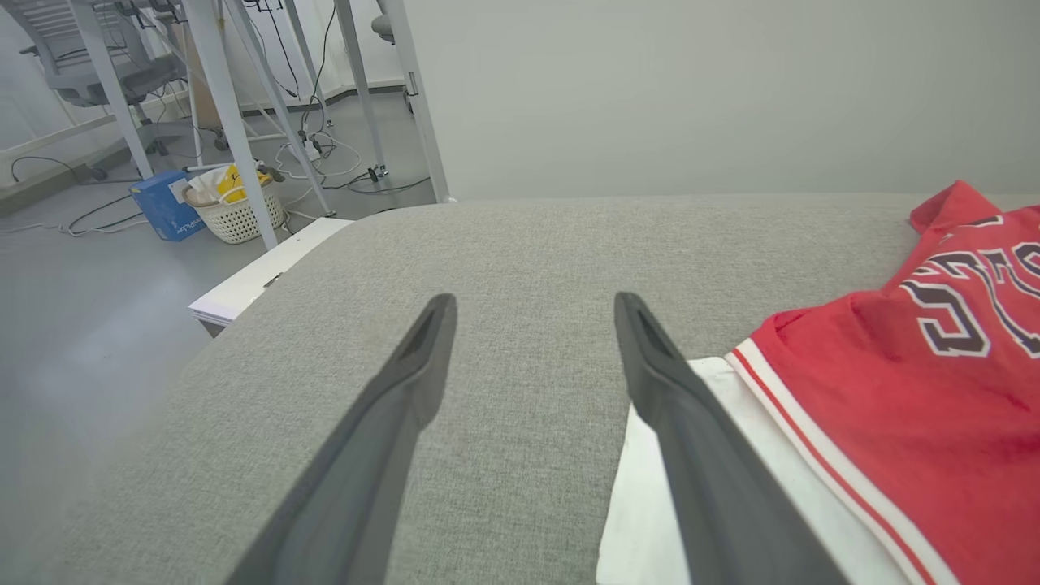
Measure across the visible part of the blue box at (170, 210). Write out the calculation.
Actual span ≈ 21.5 cm
Edge pixels: (155, 176), (183, 239)
Span in the image = √((183 - 155)² + (239 - 176)²) = 69 px
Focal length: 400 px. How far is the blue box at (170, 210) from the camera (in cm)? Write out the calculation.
Depth = focal length · actual span / span in the image = 400 · 21.5 / 69 = 124.6 cm
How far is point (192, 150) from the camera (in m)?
2.126
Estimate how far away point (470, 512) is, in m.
0.172
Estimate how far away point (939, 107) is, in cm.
47.9
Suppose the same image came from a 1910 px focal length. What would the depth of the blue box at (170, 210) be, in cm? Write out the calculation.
Depth = focal length · actual span / span in the image = 1910 · 21.5 / 69 = 595.1 cm
